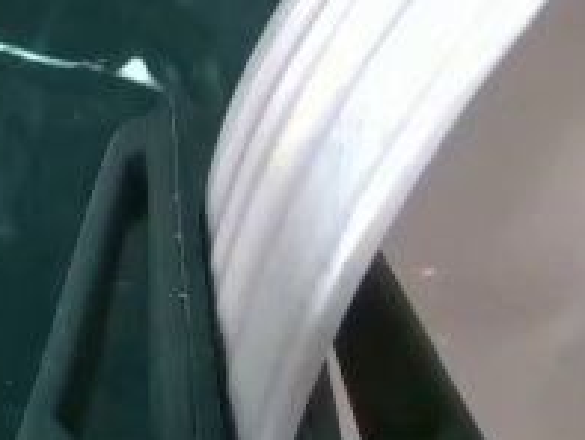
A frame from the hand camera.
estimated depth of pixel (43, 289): 219 millimeters
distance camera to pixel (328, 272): 98 millimeters
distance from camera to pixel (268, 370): 103 millimeters
